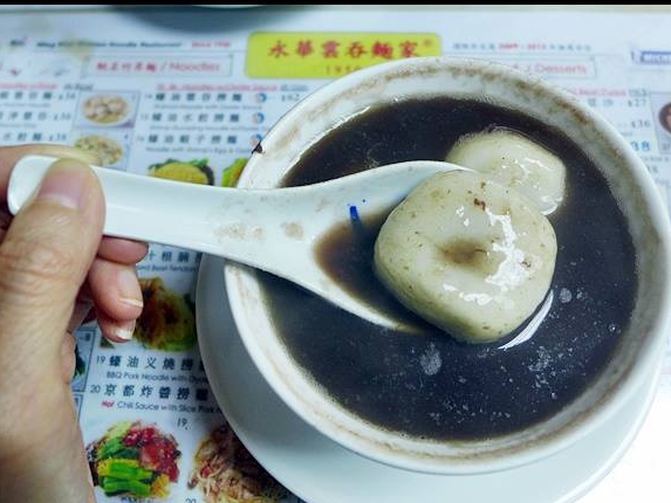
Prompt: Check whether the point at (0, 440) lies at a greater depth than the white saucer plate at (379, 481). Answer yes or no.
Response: no

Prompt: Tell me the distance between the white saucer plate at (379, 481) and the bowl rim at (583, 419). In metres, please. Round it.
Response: 0.06 metres

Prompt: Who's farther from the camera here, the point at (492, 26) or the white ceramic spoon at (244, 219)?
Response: the point at (492, 26)

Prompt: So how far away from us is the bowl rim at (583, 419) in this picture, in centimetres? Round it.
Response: 22 centimetres

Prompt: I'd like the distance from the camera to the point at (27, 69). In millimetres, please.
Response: 335 millimetres

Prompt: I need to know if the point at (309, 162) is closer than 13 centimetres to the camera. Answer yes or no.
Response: no

